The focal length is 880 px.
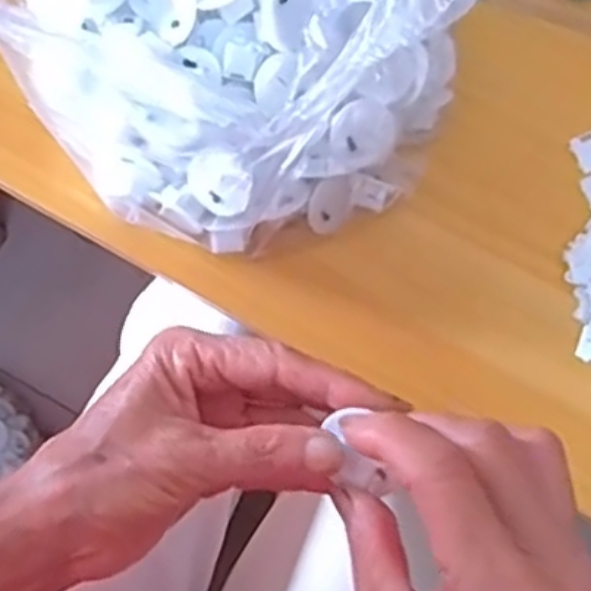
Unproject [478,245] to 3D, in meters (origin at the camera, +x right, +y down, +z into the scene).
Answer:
(0.093, -0.026, 0.453)

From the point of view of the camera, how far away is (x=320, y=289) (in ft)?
1.497

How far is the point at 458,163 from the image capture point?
18.26 inches

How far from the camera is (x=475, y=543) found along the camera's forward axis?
241 millimetres

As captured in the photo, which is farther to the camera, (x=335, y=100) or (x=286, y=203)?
(x=286, y=203)

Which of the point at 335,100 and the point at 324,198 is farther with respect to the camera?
the point at 324,198

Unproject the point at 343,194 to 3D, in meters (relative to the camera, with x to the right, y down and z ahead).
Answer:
(0.024, -0.051, 0.442)

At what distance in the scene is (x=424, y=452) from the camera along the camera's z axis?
25.1 centimetres

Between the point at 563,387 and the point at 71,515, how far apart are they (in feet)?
0.858

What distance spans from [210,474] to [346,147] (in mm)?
188

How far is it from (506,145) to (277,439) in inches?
9.64

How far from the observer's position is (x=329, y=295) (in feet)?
1.497

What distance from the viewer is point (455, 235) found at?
17.87 inches

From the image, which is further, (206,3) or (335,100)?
(206,3)

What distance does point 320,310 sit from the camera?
1.501ft

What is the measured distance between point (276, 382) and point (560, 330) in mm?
198

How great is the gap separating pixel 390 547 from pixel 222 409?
0.084 meters

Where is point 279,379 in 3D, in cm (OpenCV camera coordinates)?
(-0.6, 2.9, 30.9)

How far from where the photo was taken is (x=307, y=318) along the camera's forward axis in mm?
460

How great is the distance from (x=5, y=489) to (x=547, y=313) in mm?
277

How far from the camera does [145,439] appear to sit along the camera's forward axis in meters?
0.297
